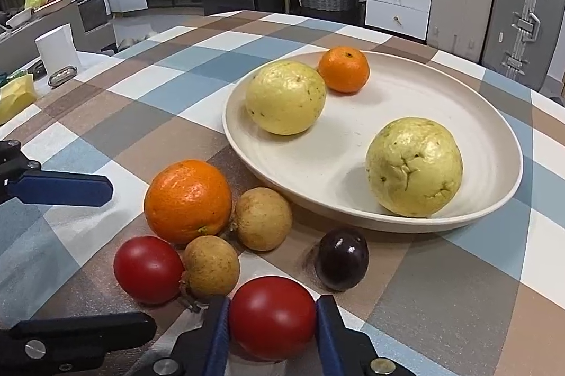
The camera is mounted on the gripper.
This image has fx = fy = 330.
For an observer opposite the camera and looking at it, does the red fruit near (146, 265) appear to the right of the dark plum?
yes
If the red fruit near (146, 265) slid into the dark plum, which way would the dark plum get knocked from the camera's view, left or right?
right
